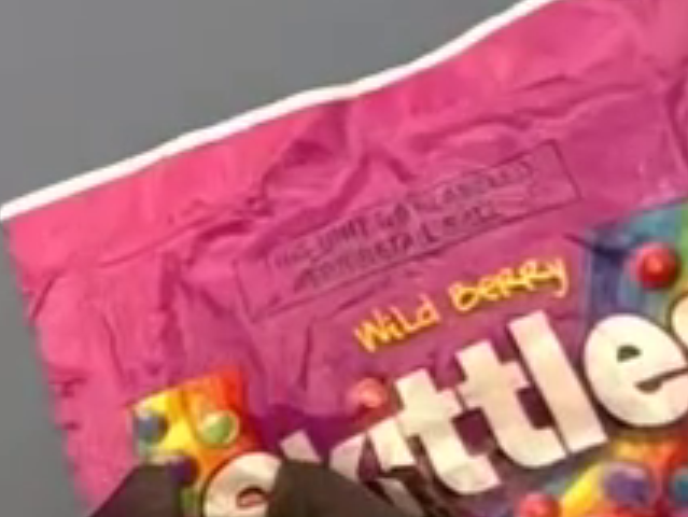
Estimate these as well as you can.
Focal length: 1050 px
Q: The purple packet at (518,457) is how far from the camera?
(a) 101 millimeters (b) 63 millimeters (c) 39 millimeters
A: a
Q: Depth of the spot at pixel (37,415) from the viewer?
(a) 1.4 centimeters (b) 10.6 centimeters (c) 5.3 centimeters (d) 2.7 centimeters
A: b
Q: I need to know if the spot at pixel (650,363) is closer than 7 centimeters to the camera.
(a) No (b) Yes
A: a
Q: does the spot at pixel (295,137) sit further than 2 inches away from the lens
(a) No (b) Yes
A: b
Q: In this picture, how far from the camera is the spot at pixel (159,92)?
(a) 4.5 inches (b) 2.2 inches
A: a
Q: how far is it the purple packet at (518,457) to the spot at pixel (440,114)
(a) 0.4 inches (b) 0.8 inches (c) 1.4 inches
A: c
